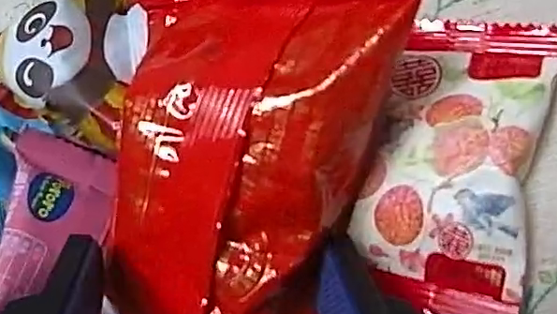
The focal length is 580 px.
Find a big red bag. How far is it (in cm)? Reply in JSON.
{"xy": [259, 157], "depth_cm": 10.0}
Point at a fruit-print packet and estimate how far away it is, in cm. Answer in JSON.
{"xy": [465, 175], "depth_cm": 10.0}
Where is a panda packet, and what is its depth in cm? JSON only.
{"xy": [63, 53], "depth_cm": 14.4}
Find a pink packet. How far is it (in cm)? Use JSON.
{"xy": [35, 250], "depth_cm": 13.3}
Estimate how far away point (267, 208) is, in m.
0.101
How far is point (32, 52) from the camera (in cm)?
14.8
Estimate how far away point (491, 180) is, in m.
0.097
